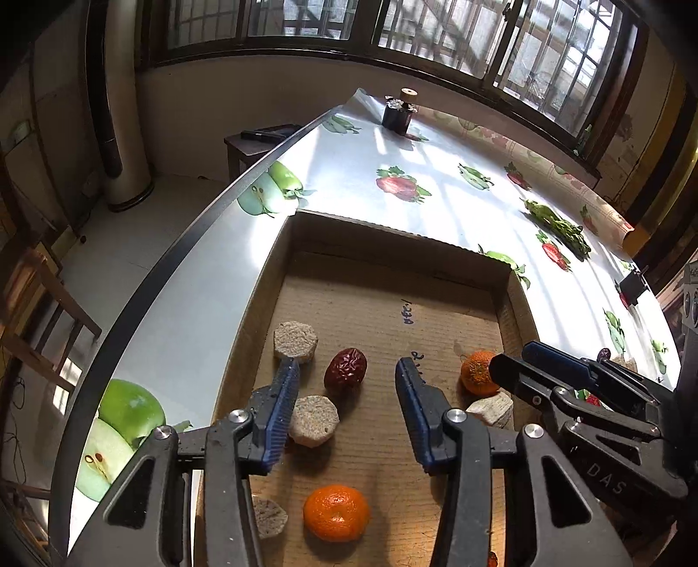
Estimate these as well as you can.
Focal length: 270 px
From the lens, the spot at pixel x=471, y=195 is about 0.359 metres away.
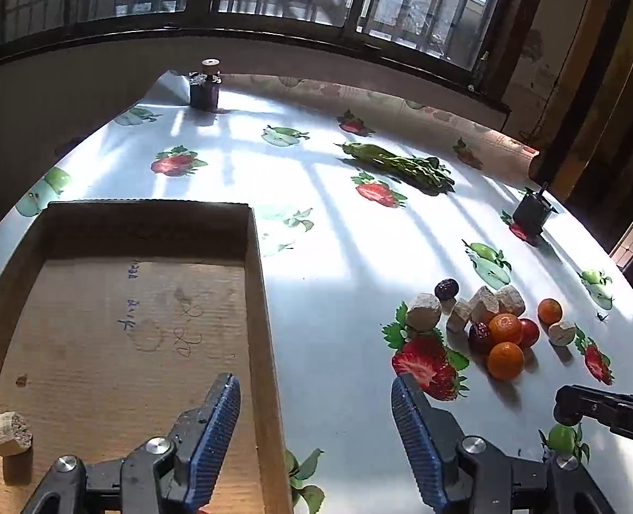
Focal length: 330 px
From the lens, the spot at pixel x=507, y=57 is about 1.072 metres away.
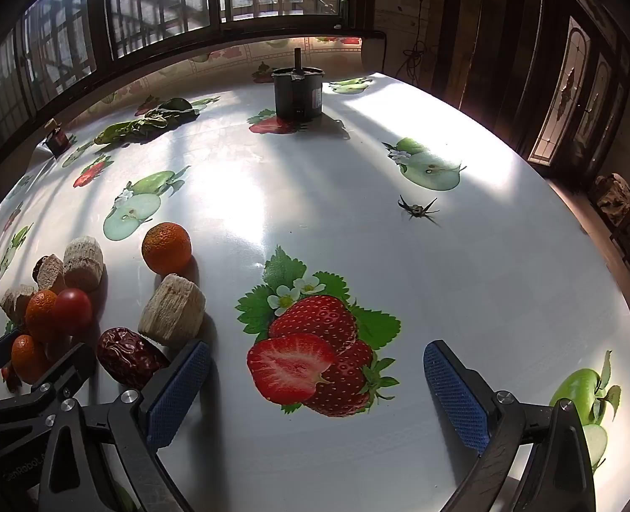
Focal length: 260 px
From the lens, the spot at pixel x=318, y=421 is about 0.091 metres away.
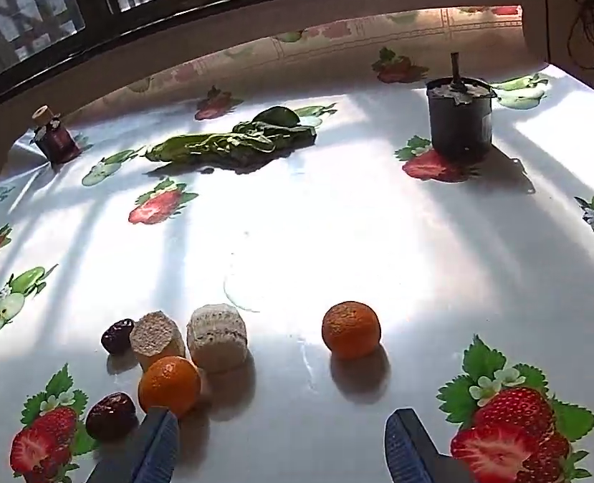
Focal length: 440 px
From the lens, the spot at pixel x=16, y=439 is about 0.224 metres away.
